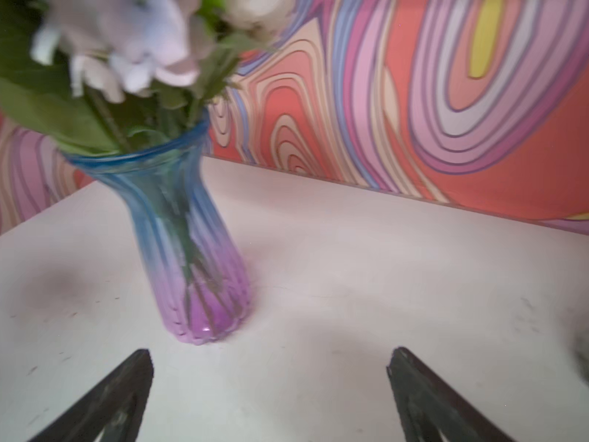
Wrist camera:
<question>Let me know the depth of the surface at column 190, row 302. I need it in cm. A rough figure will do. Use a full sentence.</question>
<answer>The distance between the lens and the surface at column 190, row 302 is 23cm.</answer>
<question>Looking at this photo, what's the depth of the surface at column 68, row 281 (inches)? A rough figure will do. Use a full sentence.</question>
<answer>The surface at column 68, row 281 is at a depth of 13in.</answer>
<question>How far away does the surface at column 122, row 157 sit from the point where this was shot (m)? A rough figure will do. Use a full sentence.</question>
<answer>Seen from the camera, the surface at column 122, row 157 lies at a depth of 0.14m.</answer>
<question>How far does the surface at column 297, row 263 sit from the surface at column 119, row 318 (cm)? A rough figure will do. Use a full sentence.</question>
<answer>The surface at column 297, row 263 lies at a distance from the surface at column 119, row 318 of about 24cm.</answer>
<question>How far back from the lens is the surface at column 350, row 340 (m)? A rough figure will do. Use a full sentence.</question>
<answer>The estimated depth of the surface at column 350, row 340 from the camera is 0.28m.</answer>
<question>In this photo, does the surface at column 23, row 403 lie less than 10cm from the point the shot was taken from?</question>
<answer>No.</answer>
